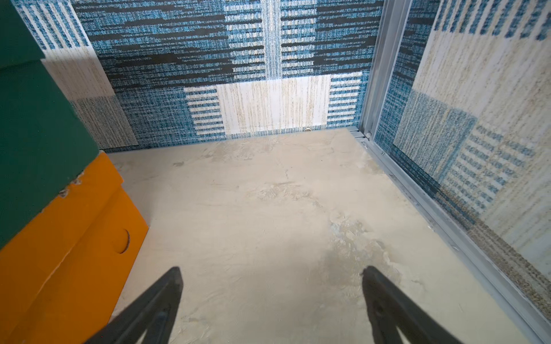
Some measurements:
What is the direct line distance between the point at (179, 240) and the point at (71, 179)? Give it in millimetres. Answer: 129 mm or so.
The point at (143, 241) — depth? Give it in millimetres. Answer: The depth is 253 mm.
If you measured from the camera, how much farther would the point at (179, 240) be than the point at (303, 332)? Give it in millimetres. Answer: 79 mm more distance.
